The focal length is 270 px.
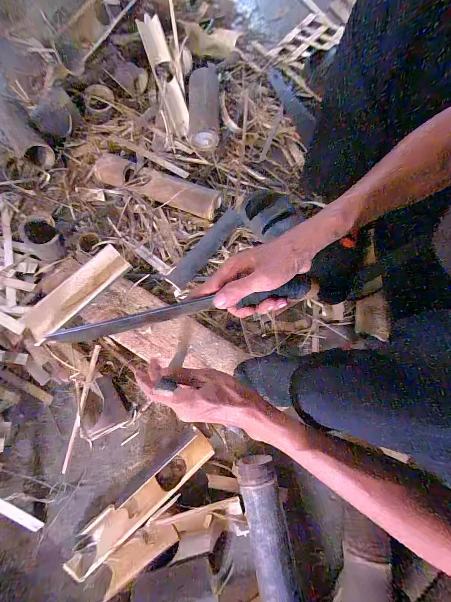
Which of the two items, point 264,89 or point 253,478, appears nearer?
point 253,478

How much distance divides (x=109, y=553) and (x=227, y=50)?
1.173 m

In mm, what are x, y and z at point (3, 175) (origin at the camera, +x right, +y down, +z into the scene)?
(-554, -311, 625)

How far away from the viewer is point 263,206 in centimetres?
66.1

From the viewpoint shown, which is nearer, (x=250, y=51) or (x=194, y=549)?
(x=194, y=549)

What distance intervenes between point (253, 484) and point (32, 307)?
1.753ft

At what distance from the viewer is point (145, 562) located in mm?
461

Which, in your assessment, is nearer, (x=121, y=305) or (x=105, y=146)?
(x=121, y=305)

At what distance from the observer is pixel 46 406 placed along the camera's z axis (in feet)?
1.741

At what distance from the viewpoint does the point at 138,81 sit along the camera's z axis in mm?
669

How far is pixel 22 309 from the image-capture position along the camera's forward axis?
52.3cm

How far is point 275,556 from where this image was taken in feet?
1.477

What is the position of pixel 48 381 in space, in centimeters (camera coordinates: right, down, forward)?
(-36.9, 16.5, 53.0)

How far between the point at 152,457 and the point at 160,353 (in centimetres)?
20.5

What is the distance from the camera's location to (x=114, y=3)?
27.41 inches

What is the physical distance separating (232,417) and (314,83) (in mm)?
915

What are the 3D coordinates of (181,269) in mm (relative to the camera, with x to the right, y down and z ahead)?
(-103, -71, 594)

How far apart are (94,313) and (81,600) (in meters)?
0.496

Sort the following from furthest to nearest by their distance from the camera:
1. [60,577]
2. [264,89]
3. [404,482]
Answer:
[264,89] → [60,577] → [404,482]

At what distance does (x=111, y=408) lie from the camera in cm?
50.8

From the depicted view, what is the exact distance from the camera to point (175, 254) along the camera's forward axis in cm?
60.4

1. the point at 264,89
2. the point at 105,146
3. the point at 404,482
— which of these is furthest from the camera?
the point at 264,89

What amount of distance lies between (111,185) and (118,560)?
0.765m
